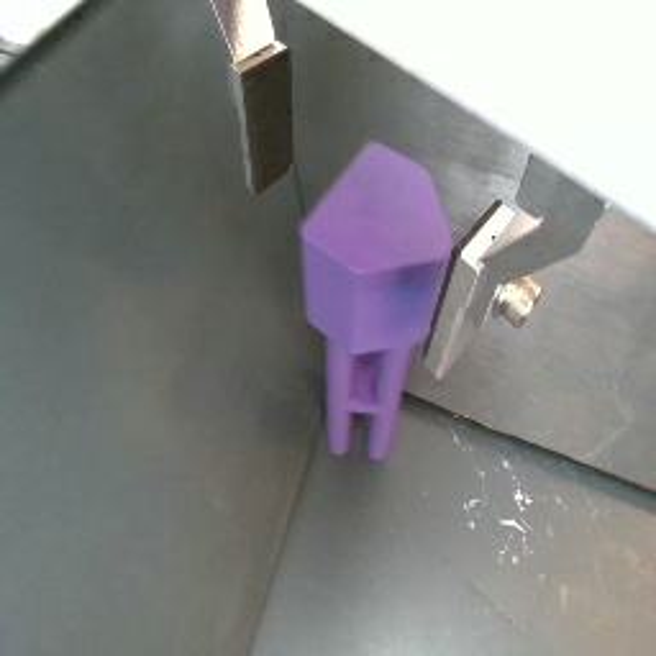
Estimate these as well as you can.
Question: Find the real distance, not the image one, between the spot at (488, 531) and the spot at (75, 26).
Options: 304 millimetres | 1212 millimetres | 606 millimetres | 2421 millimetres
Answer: 304 millimetres

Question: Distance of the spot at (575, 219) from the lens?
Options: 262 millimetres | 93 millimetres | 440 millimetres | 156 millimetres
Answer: 93 millimetres

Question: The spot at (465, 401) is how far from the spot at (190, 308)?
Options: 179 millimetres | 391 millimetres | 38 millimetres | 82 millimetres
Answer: 179 millimetres

